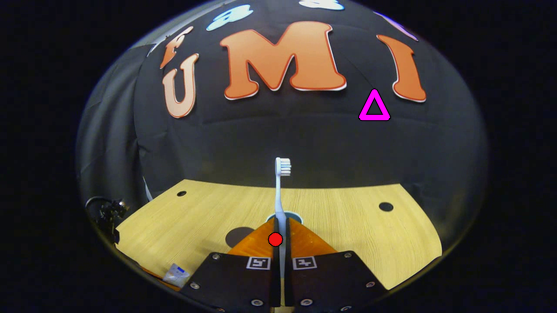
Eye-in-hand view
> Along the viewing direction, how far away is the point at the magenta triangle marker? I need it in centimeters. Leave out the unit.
28.9
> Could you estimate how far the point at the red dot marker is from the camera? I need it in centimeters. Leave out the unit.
9.8
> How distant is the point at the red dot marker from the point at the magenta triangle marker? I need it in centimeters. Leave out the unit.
41.1
